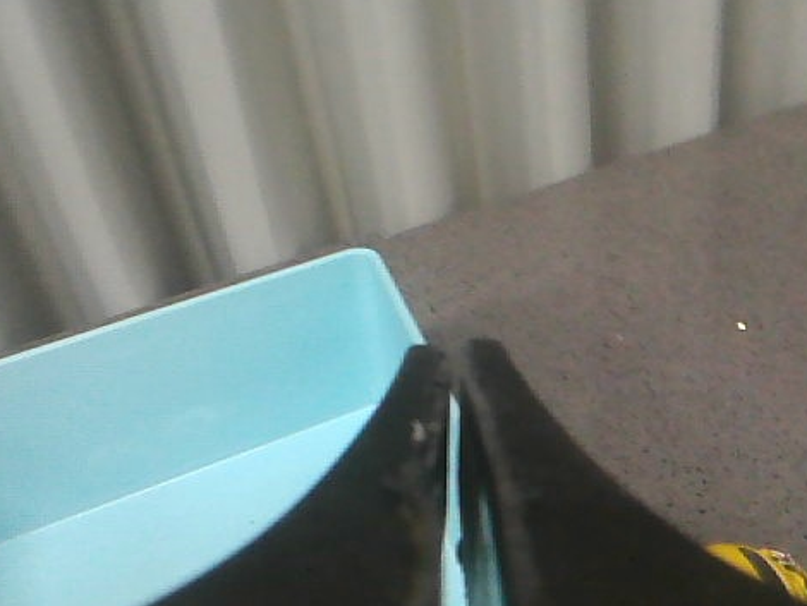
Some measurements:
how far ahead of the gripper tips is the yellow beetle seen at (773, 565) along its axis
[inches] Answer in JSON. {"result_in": 6.8}
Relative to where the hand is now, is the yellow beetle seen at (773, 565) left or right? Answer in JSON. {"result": "right"}
